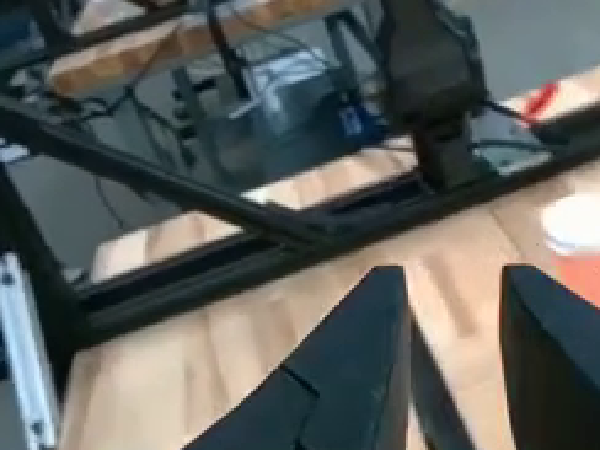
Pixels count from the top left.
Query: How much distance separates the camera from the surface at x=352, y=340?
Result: 81 mm
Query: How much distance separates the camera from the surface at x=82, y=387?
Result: 672 mm
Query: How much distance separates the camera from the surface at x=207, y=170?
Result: 2740 mm
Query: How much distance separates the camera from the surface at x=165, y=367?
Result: 655 mm
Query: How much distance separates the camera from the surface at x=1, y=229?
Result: 658 mm
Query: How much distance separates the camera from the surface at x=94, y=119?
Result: 1760 mm
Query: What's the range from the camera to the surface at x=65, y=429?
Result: 633 mm
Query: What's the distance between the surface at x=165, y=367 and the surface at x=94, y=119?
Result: 1201 mm
